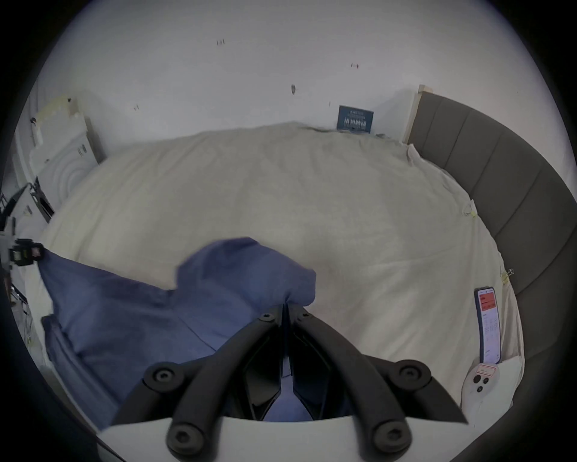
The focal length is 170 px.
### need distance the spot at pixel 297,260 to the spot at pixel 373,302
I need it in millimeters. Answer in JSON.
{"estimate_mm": 121}

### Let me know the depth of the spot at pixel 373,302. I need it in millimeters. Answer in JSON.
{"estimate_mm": 193}

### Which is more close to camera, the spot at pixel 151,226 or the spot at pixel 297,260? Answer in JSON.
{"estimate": "spot at pixel 297,260"}

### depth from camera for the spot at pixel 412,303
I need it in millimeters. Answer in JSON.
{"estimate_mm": 184}

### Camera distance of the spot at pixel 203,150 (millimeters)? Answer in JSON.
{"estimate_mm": 511}

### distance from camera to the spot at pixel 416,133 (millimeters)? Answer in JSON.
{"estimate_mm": 537}

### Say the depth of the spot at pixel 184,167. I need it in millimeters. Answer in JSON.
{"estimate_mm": 428}

